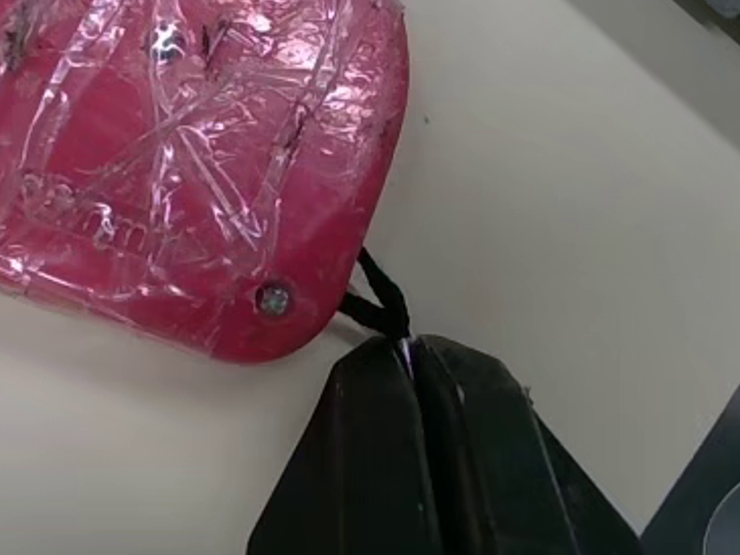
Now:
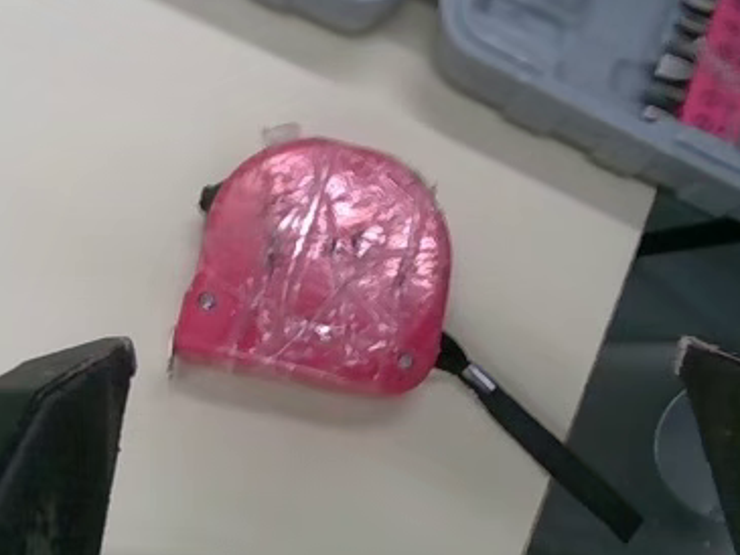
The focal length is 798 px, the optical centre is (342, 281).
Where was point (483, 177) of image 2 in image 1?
[591, 68]
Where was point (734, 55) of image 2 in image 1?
out of view
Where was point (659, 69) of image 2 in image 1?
out of view
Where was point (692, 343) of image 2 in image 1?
on the gripper
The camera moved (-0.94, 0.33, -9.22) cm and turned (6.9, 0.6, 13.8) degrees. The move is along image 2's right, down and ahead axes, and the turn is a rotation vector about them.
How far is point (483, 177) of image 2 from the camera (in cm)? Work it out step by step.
Same point in image 1: (591, 68)
Lens distortion: small
Corrected for the turn = (591, 68) rotated by (-6.9, -0.6, -13.8) degrees = (530, 118)
Disparity in y = 118 - 177 = -59 px
Pixels from centre = 118 - 281 = -163 px
Depth = (focal length * move down - pixels from centre * move ahead) / disparity = (798 * 0.33 - (-163) * (-9.22)) / (-59) = (263.34 - 1502.86) / (-59) = -1239.52 / (-59) = 21.0 cm
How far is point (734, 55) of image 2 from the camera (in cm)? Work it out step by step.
Same point in image 1: out of view, so can't triangulate
Estimated depth ~ 20.7 cm
